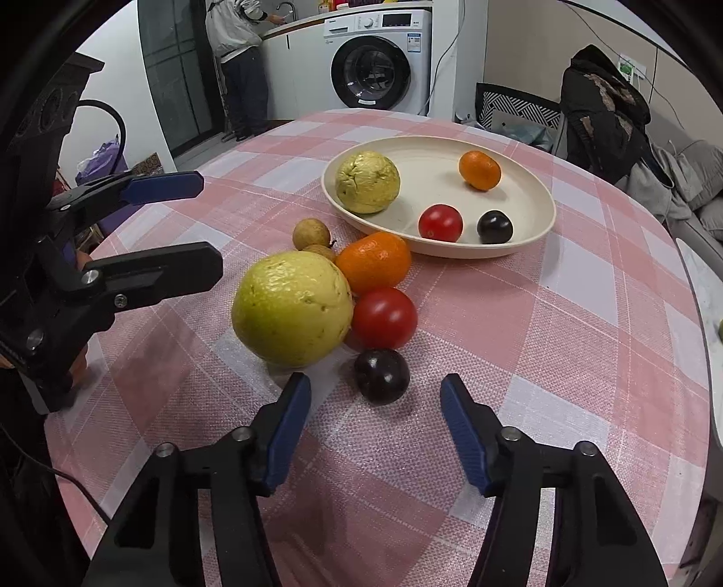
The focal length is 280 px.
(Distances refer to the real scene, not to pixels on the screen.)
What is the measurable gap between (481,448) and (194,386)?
0.145 meters

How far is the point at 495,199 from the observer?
21.8 cm

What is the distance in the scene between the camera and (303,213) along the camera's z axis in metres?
0.217

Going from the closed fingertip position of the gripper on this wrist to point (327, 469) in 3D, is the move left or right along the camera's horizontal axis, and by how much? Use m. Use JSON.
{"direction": "left", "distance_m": 0.021}

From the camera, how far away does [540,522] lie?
82 mm

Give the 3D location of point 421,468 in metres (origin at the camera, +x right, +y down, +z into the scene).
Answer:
(0.021, 0.067, 0.105)

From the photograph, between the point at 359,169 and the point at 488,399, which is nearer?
the point at 488,399

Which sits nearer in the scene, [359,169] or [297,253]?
[297,253]

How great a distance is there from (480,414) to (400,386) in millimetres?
37

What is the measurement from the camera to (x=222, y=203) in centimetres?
24.3

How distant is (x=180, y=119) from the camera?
1394mm

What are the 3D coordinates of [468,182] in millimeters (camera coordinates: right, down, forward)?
(87, -119, 224)

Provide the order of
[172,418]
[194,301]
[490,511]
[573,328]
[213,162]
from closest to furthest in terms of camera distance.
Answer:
[490,511] → [172,418] → [573,328] → [194,301] → [213,162]

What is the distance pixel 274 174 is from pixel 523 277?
270 millimetres

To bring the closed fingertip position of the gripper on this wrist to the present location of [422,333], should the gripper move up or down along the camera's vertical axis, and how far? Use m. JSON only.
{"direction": "up", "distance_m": 0.025}

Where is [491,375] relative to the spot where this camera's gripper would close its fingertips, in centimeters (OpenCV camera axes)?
(5.9, -0.5, 0.0)

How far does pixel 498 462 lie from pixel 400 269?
99mm

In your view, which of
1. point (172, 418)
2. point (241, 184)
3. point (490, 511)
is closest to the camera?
point (490, 511)

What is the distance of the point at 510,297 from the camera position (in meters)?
0.158

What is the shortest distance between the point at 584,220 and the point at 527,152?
0.174 m

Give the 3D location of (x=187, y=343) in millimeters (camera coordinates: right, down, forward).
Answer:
(-117, 20, 145)

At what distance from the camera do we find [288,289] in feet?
0.331

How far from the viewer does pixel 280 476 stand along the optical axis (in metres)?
0.068

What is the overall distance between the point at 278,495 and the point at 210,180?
14.21 inches

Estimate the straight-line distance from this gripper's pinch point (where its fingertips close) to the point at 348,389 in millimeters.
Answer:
14

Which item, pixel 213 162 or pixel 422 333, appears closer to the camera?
pixel 422 333

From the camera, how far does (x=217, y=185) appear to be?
0.272 metres
